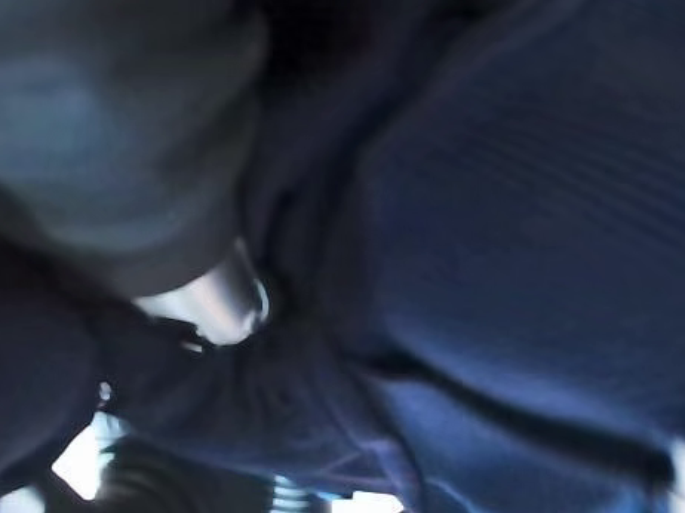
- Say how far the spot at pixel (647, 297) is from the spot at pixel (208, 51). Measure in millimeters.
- approximately 87 millimeters
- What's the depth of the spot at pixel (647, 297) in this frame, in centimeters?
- approximately 9.3 centimeters
